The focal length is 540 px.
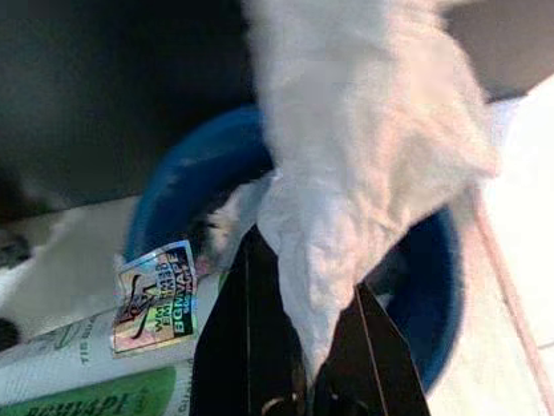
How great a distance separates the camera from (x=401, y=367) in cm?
7.7

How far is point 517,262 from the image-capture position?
0.754 m

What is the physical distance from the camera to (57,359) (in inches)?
5.12

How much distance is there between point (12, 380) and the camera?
0.136 metres

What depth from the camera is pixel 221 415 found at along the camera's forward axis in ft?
0.225

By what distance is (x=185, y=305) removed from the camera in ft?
0.391

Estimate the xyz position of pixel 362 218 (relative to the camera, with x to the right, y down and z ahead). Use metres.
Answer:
(0.012, 0.001, 0.078)

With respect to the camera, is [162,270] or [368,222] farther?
[162,270]

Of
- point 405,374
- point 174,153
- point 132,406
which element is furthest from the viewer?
point 174,153

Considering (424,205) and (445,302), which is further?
(445,302)

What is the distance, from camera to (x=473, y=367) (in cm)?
70.4

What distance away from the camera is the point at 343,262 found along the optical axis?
7.8 cm

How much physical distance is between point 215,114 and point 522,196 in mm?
483

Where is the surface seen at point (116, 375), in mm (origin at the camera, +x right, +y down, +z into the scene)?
(-36, 37, 122)

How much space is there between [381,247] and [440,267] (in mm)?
418
